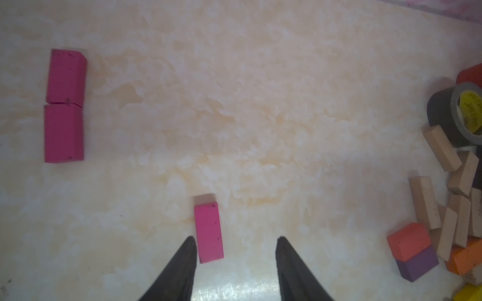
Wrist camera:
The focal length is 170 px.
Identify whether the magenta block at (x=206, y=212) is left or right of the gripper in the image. Left!
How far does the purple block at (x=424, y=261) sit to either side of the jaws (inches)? Best guess: 10.8 in to the right.
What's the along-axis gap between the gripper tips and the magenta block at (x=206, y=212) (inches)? Something like 3.3 in.
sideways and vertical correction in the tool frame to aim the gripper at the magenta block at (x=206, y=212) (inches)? Move 1.4 in to the left and 2.5 in down.
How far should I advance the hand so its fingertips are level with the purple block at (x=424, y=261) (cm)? 8.8 cm in the pointing direction.
